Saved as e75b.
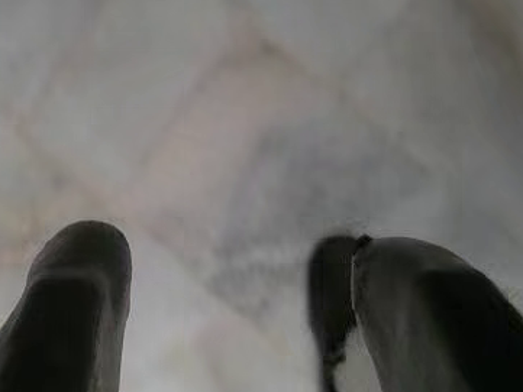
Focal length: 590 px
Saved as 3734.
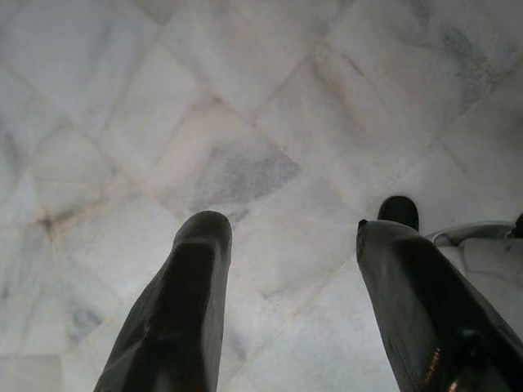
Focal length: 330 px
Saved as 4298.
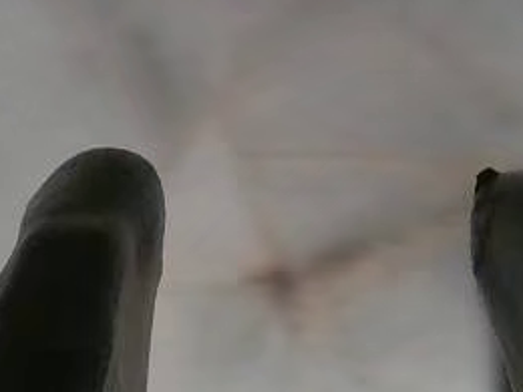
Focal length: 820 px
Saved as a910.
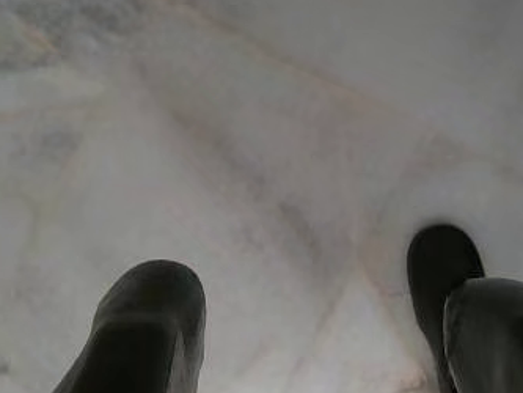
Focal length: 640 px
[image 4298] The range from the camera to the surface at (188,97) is 28.1 inches.
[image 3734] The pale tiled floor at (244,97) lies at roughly 26.9 inches from the camera.
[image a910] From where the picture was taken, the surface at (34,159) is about 27.0 inches away.
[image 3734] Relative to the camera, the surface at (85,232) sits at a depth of 30.4 inches.
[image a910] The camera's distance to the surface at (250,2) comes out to 25.5 inches.
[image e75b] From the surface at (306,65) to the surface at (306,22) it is 1.9 inches.
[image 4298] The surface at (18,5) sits 30.5 inches from the camera.
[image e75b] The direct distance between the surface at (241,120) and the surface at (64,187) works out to 8.7 inches.
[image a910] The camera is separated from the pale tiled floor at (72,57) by 26.6 inches.
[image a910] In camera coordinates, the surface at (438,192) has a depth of 24.8 inches.
